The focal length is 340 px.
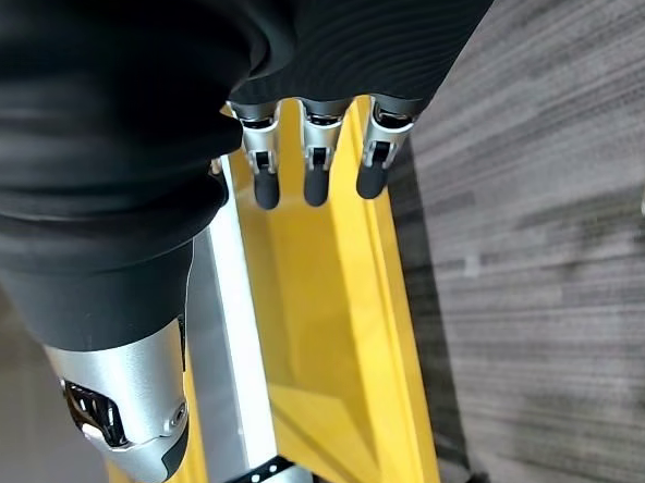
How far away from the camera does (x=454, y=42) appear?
0.089 metres

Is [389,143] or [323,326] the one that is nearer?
[389,143]

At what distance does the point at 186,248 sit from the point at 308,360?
0.639m

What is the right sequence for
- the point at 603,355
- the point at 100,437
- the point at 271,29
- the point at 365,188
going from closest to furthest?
1. the point at 271,29
2. the point at 100,437
3. the point at 365,188
4. the point at 603,355

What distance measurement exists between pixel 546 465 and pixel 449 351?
21.7 centimetres

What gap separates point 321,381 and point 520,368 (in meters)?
0.338

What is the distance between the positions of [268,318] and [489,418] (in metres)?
0.467

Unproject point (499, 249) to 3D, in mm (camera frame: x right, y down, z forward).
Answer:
(293, 15, 589)

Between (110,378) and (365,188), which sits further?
(365,188)

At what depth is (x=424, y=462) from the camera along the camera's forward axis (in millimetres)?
511

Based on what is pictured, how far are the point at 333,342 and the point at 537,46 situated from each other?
21.98 inches

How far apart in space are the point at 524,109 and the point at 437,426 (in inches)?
23.27

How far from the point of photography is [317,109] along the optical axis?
0.449ft

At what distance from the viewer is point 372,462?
56.7cm

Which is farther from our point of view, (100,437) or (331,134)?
(331,134)

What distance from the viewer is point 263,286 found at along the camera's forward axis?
77.0 centimetres

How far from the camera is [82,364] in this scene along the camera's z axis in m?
0.073

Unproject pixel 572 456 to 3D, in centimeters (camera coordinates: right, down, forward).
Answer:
(38.1, 32.9, 52.7)

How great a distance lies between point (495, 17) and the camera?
1.885 ft

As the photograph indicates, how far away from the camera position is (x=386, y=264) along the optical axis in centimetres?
53.2

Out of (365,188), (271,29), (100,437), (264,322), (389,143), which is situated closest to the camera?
(271,29)

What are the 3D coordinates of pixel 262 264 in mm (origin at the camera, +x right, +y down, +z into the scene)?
(-137, 53, 766)

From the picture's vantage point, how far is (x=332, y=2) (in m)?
0.066
